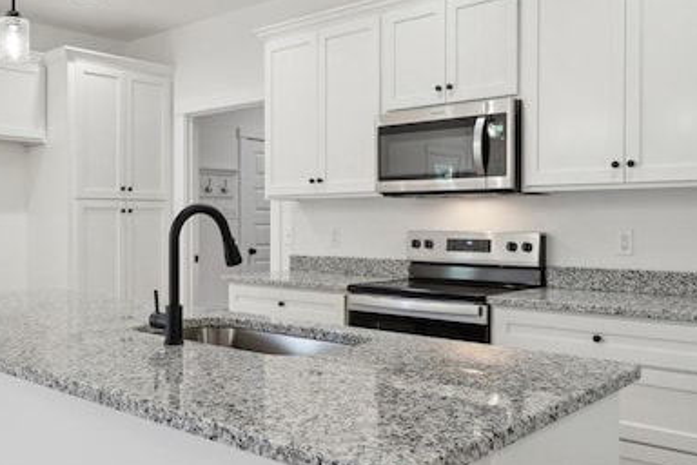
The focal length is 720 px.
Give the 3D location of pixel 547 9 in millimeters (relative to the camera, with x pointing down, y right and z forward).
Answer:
(-960, 848, 3212)

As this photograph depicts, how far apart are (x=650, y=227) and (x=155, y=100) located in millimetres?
3471

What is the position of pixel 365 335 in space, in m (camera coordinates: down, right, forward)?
(0.27, 0.04, 1.93)

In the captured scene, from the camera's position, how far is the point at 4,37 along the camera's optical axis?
2445 mm

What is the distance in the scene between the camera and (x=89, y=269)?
188 inches

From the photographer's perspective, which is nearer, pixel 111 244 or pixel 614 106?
pixel 614 106

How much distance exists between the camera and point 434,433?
103 cm

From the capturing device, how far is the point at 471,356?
1.64m

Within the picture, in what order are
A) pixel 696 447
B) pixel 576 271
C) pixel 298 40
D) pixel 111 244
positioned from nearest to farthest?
pixel 696 447 < pixel 576 271 < pixel 298 40 < pixel 111 244

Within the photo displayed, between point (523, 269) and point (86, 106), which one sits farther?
point (86, 106)

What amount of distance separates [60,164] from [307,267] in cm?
184

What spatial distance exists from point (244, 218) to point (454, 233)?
127 inches

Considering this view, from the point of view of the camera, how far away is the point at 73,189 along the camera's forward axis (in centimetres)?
467

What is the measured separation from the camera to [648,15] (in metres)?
2.96

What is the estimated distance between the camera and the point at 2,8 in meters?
4.65

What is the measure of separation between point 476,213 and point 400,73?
81 centimetres

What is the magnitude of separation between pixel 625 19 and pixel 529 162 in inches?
27.0

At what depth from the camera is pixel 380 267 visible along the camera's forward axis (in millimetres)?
4137

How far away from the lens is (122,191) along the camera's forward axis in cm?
497

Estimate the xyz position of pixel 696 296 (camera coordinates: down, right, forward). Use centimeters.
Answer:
(26, 140, 311)

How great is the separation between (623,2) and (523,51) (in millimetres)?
439

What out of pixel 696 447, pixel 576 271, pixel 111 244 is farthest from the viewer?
pixel 111 244

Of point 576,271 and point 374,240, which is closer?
point 576,271
